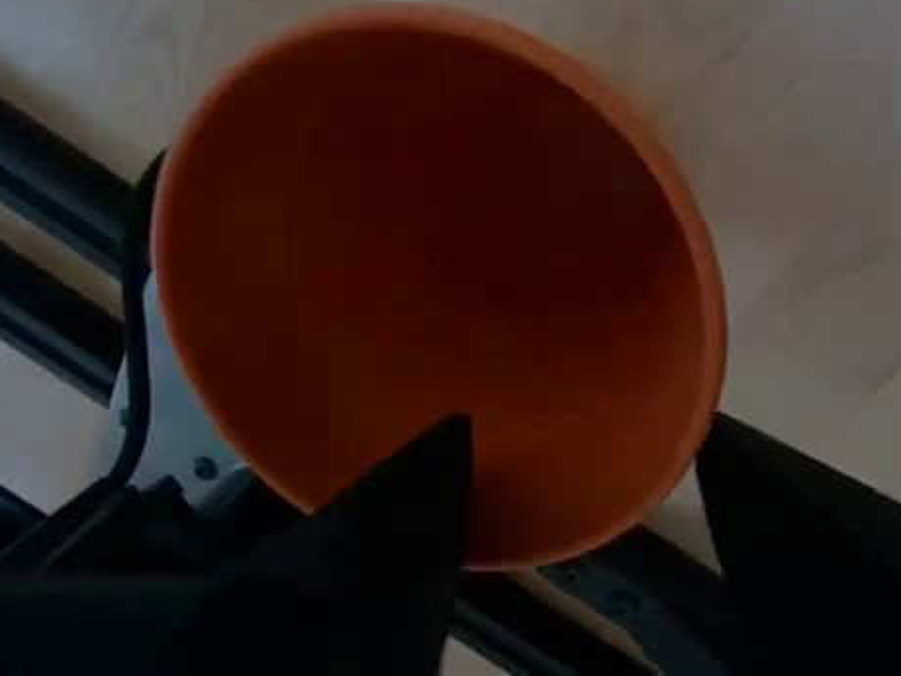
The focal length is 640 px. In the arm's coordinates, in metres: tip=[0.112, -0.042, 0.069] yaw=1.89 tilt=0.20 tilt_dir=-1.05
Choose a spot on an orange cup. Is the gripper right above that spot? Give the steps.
Orange cup: pixel (433, 285)
Spot straight below the gripper: (582, 429)
Error right in the image: about -0.037 m
Error up in the image: about 0.015 m
Image right, in the arm's axes = (cos(yaw), sin(yaw)) = (cos(1.89), sin(1.89)) = (-0.314, 0.949)
Image up, in the arm's axes = (-sin(yaw), cos(yaw)) = (-0.949, -0.314)
Move = error right * image right + error up * image up = -0.037 * (-0.314, 0.949) + 0.015 * (-0.949, -0.314) = (-0.003, -0.040) m
New position = tip + move = (0.112, -0.042) + (-0.003, -0.040) = (0.109, -0.082) m
Distance to move = sqrt((-0.003)^2 + (-0.040)^2) = 0.040 m
Lined up (within 0.02 m)? 0.040 >= 0.02, so no
